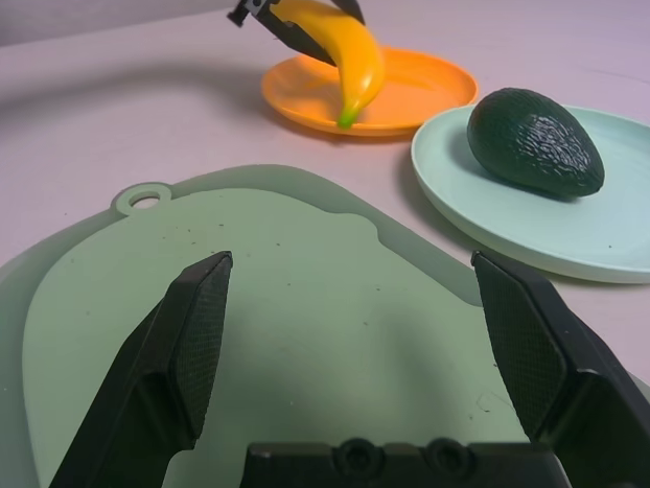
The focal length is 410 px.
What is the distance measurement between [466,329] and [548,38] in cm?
49.4

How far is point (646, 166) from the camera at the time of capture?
0.277 m

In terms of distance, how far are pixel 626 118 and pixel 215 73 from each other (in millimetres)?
372

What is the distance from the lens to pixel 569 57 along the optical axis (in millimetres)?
460

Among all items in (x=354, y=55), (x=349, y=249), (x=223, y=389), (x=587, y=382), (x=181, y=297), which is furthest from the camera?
(x=354, y=55)

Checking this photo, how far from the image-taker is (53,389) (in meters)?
0.165

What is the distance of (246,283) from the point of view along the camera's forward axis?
0.683 ft

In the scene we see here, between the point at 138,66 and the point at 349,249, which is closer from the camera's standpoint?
the point at 349,249

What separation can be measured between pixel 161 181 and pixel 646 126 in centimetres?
34.1

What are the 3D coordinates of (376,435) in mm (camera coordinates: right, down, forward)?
(19, 71, 152)

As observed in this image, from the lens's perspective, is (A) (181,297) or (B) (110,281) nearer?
(A) (181,297)

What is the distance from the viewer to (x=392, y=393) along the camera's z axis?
0.165 meters

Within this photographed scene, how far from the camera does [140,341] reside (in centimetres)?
8.5

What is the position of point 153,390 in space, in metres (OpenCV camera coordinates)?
(-0.033, 0.028, 0.079)

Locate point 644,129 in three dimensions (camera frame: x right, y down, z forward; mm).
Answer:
(225, -81, 290)

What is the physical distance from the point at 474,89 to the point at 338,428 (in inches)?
12.25

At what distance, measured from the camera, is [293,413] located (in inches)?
6.24

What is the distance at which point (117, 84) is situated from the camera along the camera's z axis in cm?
41.0

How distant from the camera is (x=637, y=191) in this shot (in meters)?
0.259

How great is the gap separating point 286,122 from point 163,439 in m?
0.300

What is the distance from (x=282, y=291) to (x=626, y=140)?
10.74 inches

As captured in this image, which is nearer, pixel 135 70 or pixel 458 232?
pixel 458 232

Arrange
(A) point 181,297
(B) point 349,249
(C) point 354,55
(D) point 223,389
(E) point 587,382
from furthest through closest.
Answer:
(C) point 354,55
(B) point 349,249
(D) point 223,389
(A) point 181,297
(E) point 587,382
